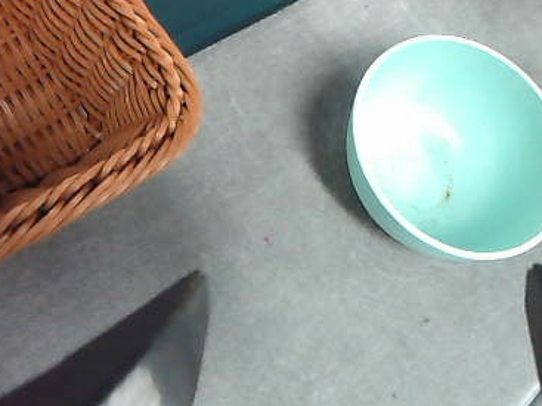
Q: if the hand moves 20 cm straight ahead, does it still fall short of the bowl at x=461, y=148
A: Yes
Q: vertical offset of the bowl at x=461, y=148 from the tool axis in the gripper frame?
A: Down 8.2 cm
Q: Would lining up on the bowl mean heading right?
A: Yes
